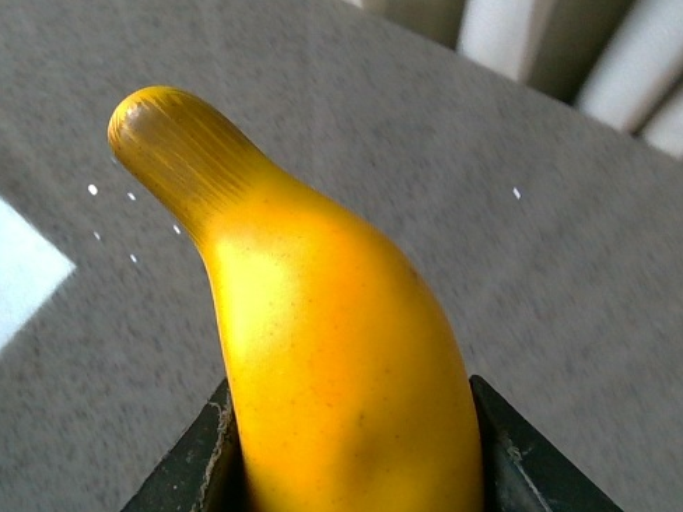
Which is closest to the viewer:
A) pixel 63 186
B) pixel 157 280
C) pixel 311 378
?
pixel 311 378

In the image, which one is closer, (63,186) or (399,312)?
(399,312)

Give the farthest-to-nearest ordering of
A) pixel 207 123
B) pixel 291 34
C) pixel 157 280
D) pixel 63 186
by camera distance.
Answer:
pixel 291 34, pixel 63 186, pixel 157 280, pixel 207 123

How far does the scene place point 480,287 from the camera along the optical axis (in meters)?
0.334

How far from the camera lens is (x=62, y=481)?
287 millimetres

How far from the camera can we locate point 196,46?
1.349ft

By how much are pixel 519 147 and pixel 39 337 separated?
0.325 meters

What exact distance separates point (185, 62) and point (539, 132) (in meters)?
0.255

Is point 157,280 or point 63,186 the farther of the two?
point 63,186

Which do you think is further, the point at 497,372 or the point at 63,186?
the point at 63,186

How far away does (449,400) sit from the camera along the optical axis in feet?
0.261

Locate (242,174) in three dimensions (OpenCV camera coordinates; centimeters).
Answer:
(-1.7, -1.4, 9.4)

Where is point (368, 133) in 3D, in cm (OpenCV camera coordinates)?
(1.8, -8.3, 38.0)

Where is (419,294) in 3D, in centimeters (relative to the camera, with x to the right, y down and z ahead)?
(1.2, 0.6, 8.8)

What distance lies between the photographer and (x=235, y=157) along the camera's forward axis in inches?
3.77

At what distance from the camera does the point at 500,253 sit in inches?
13.52

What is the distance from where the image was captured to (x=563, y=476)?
73 mm

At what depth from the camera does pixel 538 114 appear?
386 millimetres

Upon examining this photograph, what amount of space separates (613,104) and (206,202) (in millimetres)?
353

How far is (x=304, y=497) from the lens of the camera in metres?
0.070

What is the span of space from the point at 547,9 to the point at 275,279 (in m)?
0.345

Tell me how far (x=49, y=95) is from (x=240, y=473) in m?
0.396

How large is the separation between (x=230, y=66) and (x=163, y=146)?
1.105 feet
